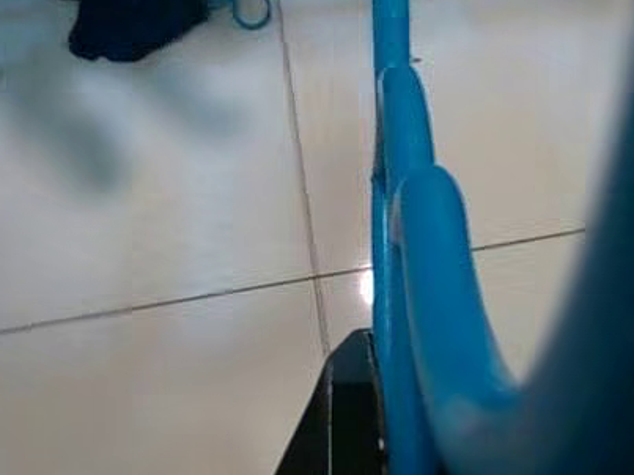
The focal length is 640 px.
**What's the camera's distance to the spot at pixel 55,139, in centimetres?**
Roughly 90.5cm.

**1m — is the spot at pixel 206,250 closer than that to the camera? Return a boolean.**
True

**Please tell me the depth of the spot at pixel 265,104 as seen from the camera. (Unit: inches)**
Roughly 34.4in.

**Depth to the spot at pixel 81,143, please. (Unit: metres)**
Roughly 0.896m.

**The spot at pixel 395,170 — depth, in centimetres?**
Roughly 8.6cm.

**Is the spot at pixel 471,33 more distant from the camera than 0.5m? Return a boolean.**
True

